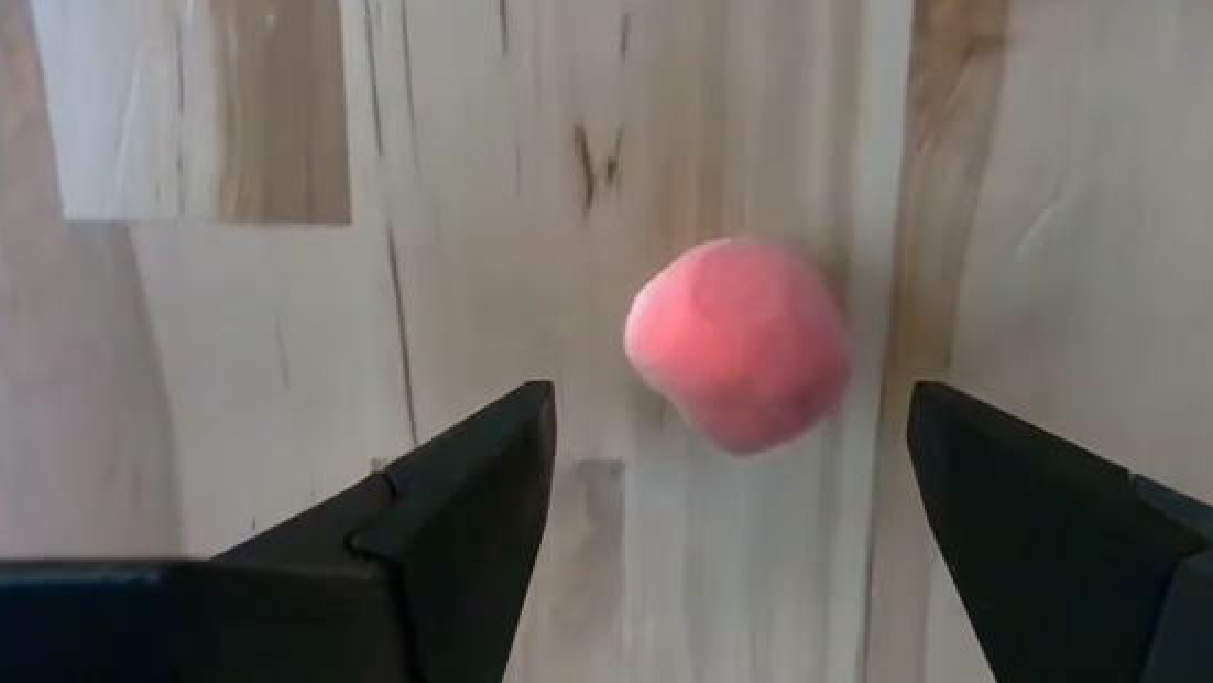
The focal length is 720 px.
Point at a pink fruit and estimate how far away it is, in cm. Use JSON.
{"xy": [740, 340], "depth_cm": 10.3}
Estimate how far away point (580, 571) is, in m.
0.13
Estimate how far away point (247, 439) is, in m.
0.12
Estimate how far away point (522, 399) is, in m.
0.10
